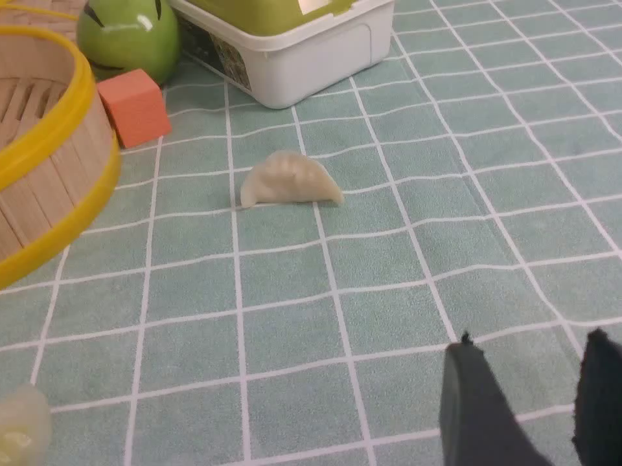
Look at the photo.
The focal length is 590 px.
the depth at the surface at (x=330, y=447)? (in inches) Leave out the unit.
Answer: 9.1
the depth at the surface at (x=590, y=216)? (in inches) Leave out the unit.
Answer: 12.3
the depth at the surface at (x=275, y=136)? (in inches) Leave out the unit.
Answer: 15.6
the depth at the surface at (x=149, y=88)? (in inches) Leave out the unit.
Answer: 15.3
